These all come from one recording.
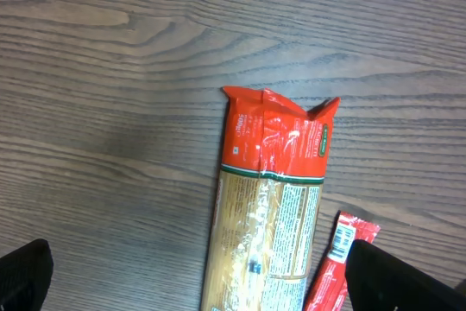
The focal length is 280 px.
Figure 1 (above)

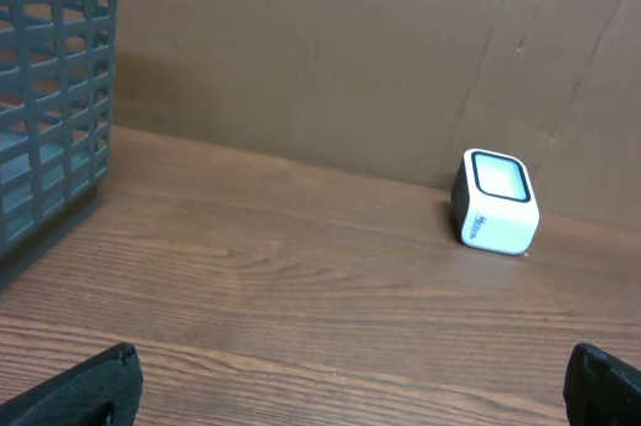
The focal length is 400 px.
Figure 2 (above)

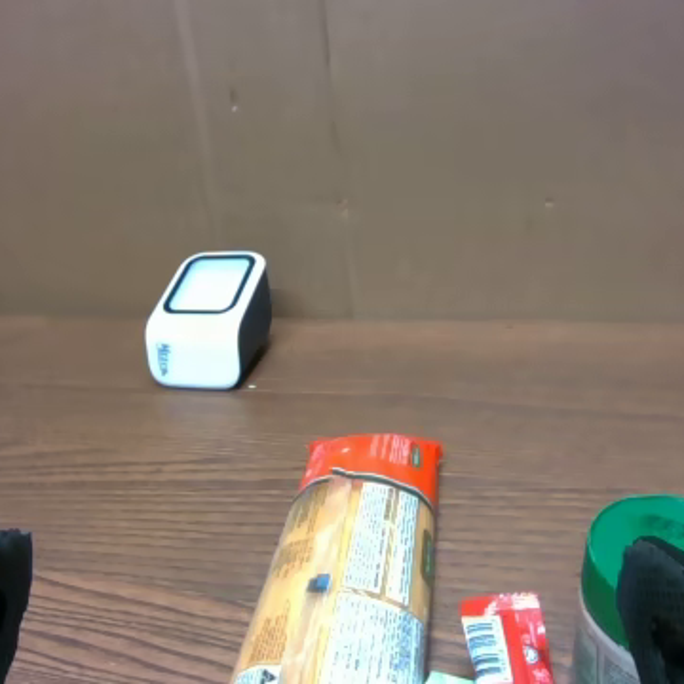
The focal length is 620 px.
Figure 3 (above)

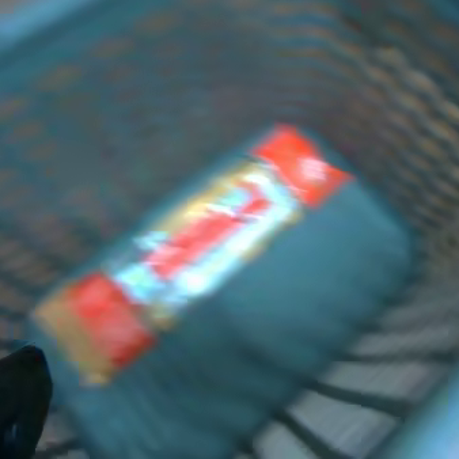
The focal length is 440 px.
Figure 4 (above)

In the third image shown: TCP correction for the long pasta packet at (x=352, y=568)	Right: 1.1 cm; down: 14.9 cm.
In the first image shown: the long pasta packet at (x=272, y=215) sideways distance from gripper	Right: 5.9 cm.
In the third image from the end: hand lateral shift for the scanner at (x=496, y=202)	Right: 17.7 cm.
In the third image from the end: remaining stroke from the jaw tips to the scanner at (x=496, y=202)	37.0 cm.
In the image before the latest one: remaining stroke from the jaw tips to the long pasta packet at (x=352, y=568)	14.8 cm.
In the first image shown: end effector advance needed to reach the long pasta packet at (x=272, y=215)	10.2 cm.
